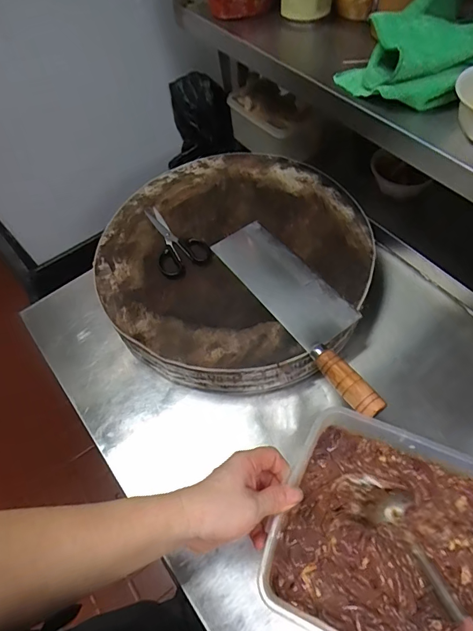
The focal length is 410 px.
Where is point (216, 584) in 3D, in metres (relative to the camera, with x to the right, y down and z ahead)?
(-0.023, 0.305, 0.462)

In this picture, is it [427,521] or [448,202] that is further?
[448,202]

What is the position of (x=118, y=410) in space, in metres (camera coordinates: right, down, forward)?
(-0.170, 0.136, 0.585)

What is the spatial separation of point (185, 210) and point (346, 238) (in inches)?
10.20

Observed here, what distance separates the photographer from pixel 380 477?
1.508ft

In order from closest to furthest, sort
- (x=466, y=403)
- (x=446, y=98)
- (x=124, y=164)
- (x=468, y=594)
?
(x=468, y=594) < (x=446, y=98) < (x=466, y=403) < (x=124, y=164)

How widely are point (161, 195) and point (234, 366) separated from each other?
1.122ft

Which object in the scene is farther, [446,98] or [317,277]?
[317,277]

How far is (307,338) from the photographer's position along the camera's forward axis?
0.530m

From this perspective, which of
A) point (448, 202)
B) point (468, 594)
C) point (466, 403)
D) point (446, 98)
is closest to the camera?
point (468, 594)

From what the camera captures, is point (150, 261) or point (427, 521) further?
point (150, 261)

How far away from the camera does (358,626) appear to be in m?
0.391

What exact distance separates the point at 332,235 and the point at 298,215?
0.216 feet

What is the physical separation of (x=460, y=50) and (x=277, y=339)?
36.9 centimetres

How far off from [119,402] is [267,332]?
0.241 m

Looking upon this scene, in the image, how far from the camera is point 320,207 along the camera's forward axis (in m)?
0.656

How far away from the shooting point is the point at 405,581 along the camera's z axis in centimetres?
40.2

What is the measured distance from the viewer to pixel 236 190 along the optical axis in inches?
26.74

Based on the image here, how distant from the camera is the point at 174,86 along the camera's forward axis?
3.122ft

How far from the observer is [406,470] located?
17.64 inches

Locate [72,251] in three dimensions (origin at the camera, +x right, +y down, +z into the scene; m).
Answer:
(-0.412, -0.160, 1.022)

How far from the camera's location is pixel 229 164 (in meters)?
0.727

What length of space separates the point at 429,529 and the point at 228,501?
0.213 m
